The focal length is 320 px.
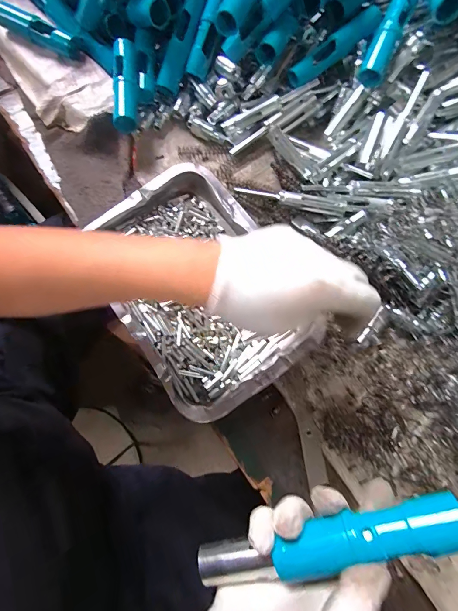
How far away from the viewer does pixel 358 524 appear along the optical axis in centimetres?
22.5

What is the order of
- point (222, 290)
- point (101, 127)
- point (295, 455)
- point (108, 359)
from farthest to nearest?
point (108, 359), point (101, 127), point (295, 455), point (222, 290)

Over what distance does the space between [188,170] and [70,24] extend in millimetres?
288

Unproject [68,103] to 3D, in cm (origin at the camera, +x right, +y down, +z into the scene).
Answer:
(-21.1, -26.5, 37.9)

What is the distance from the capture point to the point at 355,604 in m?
0.201

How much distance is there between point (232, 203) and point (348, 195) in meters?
0.145

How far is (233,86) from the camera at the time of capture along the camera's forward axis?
431mm

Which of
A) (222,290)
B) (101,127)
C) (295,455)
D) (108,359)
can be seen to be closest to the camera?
(222,290)

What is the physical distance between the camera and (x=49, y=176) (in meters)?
0.393

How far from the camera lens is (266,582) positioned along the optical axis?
23.7cm

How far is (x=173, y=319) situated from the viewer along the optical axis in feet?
1.174

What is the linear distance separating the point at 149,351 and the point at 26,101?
43.0 centimetres

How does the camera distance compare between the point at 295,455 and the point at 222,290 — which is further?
the point at 295,455

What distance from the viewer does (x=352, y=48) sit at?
0.410 meters

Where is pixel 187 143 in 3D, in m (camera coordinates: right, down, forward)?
(-0.060, -0.231, 0.431)

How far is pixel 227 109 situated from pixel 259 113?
45 millimetres

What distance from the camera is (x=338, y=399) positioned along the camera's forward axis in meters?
0.365

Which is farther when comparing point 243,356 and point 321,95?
point 321,95

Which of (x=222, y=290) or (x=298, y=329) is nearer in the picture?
(x=222, y=290)

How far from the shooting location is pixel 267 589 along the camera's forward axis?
0.234 m

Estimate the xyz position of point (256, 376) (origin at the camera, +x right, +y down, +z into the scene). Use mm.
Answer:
(26, 70, 336)

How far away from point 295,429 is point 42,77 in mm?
561

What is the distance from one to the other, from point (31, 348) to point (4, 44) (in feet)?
1.467
